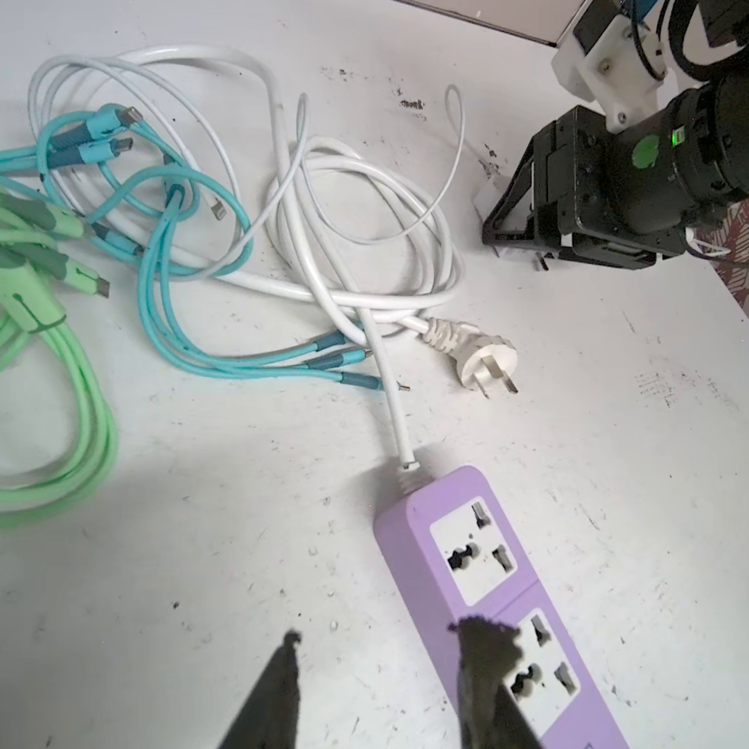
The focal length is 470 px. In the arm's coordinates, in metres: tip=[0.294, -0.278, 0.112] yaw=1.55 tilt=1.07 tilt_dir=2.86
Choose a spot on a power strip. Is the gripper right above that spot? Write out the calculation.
Power strip: at (491, 580)
Going straight down, the gripper lands at: (255, 681)
Gap right in the image ≈ 0.088 m
Gap up in the image ≈ 0.035 m
Image right, in the arm's axes = (cos(yaw), sin(yaw)) = (cos(1.55), sin(1.55)) = (0.021, 1.000)
Image up, in the arm's axes = (-sin(yaw), cos(yaw)) = (-1.000, 0.021)
Move = gap right * image right + gap up * image up = 0.088 * (0.021, 1.000) + 0.035 * (-1.000, 0.021) = (-0.033, 0.089) m
Goal = tip + move = (0.294, -0.278) + (-0.033, 0.089) = (0.261, -0.189) m
Length of the move = sqrt((-0.033)^2 + 0.089^2) = 0.095 m
Lined up (within 0.02 m)? 0.095 >= 0.02, so no
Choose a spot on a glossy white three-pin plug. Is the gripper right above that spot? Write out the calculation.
Glossy white three-pin plug: at (486, 355)
Going straight down, the gripper lands at: (255, 681)
Gap right in the image ≈ 0.104 m
Gap up in the image ≈ 0.149 m
Image right, in the arm's axes = (cos(yaw), sin(yaw)) = (cos(1.55), sin(1.55)) = (0.021, 1.000)
Image up, in the arm's axes = (-sin(yaw), cos(yaw)) = (-1.000, 0.021)
Move = gap right * image right + gap up * image up = 0.104 * (0.021, 1.000) + 0.149 * (-1.000, 0.021) = (-0.147, 0.107) m
Goal = tip + move = (0.294, -0.278) + (-0.147, 0.107) = (0.147, -0.171) m
Length of the move = sqrt((-0.147)^2 + 0.107^2) = 0.182 m
Lined up (within 0.02 m)? 0.182 >= 0.02, so no
